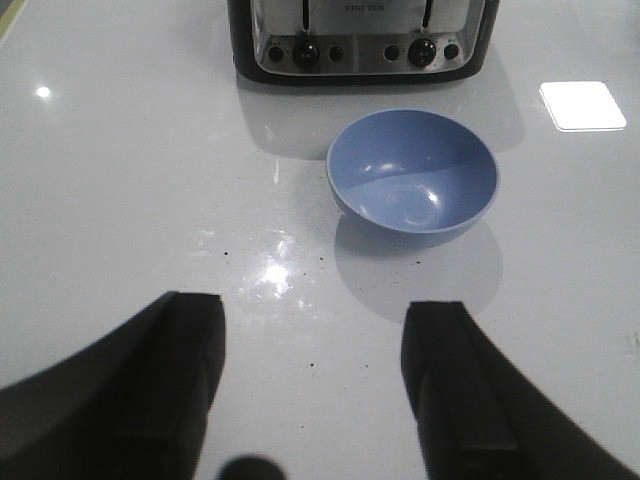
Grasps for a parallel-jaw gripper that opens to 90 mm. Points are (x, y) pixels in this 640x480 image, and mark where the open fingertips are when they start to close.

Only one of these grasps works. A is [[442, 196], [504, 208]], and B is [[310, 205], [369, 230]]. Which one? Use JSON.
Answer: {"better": "A", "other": "slips"}

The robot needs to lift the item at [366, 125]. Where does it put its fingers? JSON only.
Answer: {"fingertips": [[365, 264], [406, 227]]}

